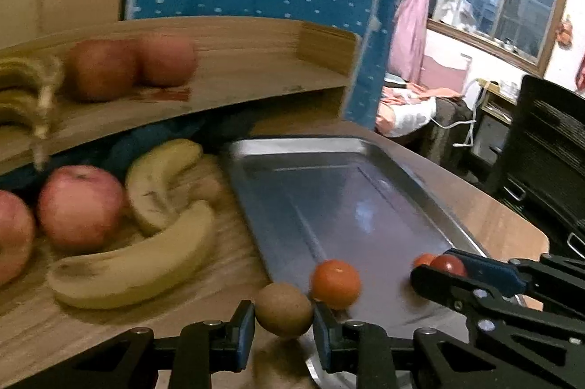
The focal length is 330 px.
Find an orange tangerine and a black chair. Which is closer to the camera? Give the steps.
Orange tangerine: pixel (336, 283), depth ≈ 19.9 cm
Black chair: pixel (563, 174), depth ≈ 60.6 cm
Comparison: 19.9 < 60.6
Answer: orange tangerine
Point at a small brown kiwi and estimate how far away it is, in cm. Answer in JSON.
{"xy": [283, 309], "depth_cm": 14.1}
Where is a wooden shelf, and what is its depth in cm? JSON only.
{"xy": [236, 72], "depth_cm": 36.9}
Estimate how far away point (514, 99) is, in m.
1.532
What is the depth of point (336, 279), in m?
0.200
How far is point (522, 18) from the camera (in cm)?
149.2
